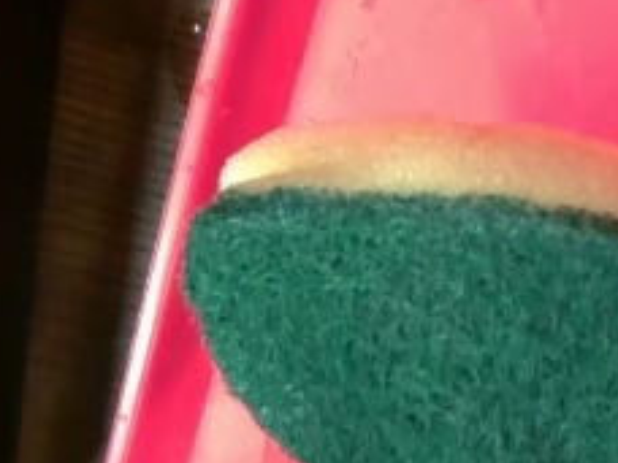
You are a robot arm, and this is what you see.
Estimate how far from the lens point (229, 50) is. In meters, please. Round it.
0.14
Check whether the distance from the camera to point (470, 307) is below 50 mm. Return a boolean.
False
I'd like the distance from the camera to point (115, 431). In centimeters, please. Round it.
18
